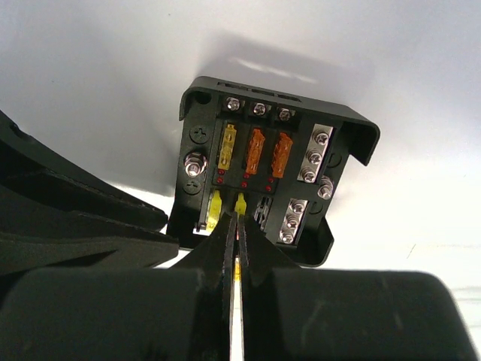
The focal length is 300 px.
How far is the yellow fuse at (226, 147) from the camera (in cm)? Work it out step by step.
True size ≈ 2.2 cm
Edges: (222, 169), (231, 124)
Size in pixels = √((231 − 222)² + (169 − 124)²) = 46 px
Depth = focal length × true size / size in pixels = 300 × 2.2 / 46 = 14.3 cm
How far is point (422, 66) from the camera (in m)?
0.14
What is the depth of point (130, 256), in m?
0.13
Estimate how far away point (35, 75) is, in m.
0.14
